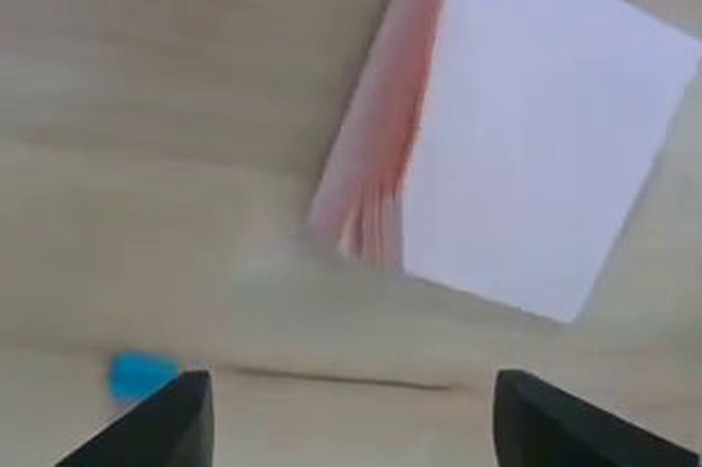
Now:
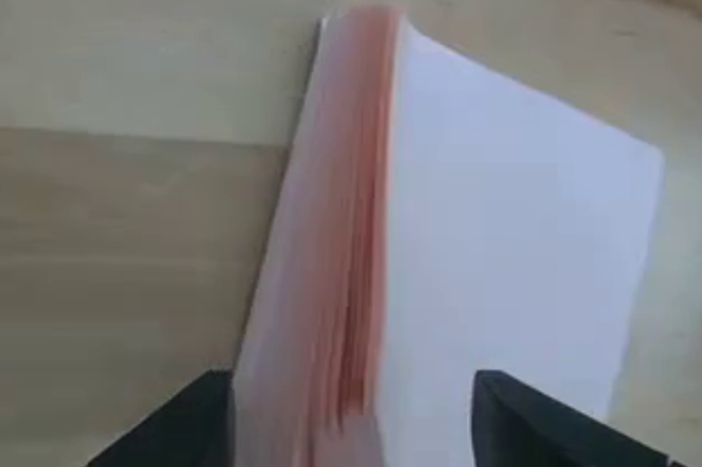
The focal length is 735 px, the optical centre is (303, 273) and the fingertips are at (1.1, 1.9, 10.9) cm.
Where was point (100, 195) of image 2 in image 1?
[285, 11]
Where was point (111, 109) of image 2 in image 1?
out of view
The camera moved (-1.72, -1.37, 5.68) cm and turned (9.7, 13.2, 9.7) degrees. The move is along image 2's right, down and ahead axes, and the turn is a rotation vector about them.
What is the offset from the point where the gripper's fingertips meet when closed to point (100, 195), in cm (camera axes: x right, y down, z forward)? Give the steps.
Match in image 1: (285, 11)
Lens distortion: small
Corrected for the turn = (285, 11) rotated by (-9.7, -13.2, -9.7) degrees = (83, 158)
Parallax in y = 158 − 195 = -37 px
Pixels from centre = 158 − 273 = -115 px
Depth = (focal length × move down − pixels from centre × move ahead) ÷ parallax = (735 × (-1.37) − (-115) × 5.68) ÷ (-37) = (-1006.95 − (-653.2)) ÷ (-37) = -353.75 ÷ (-37) = 9.6 cm
Right of the camera = (x − centre x) × depth ÷ focal length = (100 − 303) × 9.6 ÷ 735 = -2.7 cm
Down from the camera = (y − centre y) × depth ÷ focal length = (195 − 273) × 9.6 ÷ 735 = -1.0 cm
From the fingertips = (right, down, depth) − fingertips = (-2.7, -1.0, 9.6) − (1.1, 1.9, 10.9) = (-3.8, -2.9, -1.3) cm
Between the fingers? no
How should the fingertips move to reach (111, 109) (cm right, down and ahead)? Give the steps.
Match in image 1: out of view, so can't triangulate
Depth ≈ 10.6 cm
Right of the camera = (x − centre x) × depth ÷ focal length = (111 − 303) × 10.6 ÷ 735 = -2.8 cm
Down from the camera = (y − centre y) × depth ÷ focal length = (109 − 273) × 10.6 ÷ 735 = -2.4 cm
From the fingertips = (right, down, depth) − fingertips = (-2.8, -2.4, 10.6) − (1.1, 1.9, 10.9) = (-3.9, -4.3, -0.3) cm
Between the fingers? no
